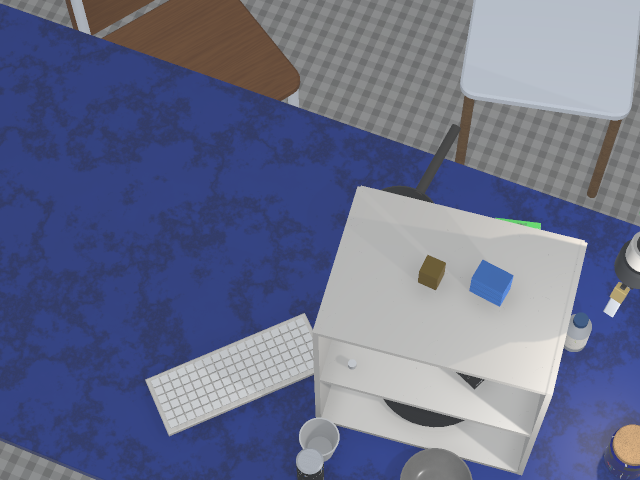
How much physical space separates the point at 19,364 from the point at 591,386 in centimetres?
117.9

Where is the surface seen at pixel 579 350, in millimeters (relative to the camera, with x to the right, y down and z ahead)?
(536, 228, 3055)

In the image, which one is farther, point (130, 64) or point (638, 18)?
point (638, 18)

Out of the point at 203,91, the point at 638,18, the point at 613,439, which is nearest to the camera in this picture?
the point at 613,439

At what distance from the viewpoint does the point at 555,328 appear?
2579mm

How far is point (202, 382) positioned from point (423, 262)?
0.63m

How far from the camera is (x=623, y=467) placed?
287.6cm

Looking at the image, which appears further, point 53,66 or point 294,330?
point 53,66

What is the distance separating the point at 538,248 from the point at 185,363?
0.81 m

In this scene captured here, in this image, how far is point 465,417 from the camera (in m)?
2.75

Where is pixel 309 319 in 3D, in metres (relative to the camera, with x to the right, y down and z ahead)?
(-0.022, 0.167, 3.097)

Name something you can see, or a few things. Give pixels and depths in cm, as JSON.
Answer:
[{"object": "keyboard", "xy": [234, 374], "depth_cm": 302.7}]

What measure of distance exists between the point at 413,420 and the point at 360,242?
491 millimetres

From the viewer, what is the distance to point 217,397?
3.00 metres

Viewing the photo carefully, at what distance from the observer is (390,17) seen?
174.61 inches

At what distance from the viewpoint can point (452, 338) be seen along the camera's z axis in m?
2.57

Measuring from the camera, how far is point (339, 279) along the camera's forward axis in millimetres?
2624

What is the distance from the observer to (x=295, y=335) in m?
3.06
